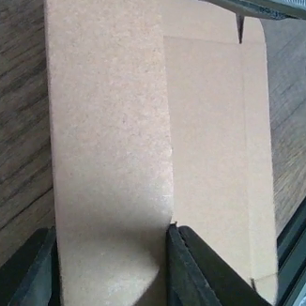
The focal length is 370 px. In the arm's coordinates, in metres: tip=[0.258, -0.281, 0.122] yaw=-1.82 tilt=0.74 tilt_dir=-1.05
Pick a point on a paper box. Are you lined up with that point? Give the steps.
Paper box: pixel (108, 120)
Going straight down, the gripper lands at: (114, 248)
Offset right in the image ≈ -0.007 m
Offset up in the image ≈ 0.032 m
Image right, in the arm's axes = (cos(yaw), sin(yaw)) = (cos(-1.82), sin(-1.82)) = (-0.247, -0.969)
Image up, in the arm's axes = (-sin(yaw), cos(yaw)) = (0.969, -0.247)
Move = offset right × image right + offset up × image up = -0.007 × (-0.247, -0.969) + 0.032 × (0.969, -0.247) = (0.033, -0.001) m
Goal = tip + move = (0.258, -0.281) + (0.033, -0.001) = (0.291, -0.282) m
Distance to move = √(0.033² + (-0.001)²) = 0.033 m
Lined up (within 0.02 m)? 0.033 ≥ 0.02, so no
